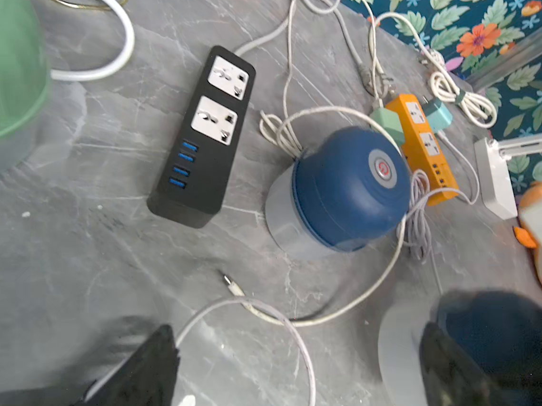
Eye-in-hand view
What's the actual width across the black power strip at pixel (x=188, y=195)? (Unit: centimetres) About 4.6 centimetres
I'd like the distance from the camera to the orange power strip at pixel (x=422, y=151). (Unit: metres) About 0.455 metres
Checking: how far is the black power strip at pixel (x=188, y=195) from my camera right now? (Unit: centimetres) About 23.2 centimetres
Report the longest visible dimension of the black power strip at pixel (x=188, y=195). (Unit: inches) About 6.2 inches
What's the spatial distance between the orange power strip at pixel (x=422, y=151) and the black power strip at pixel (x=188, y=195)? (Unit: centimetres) About 33.9 centimetres
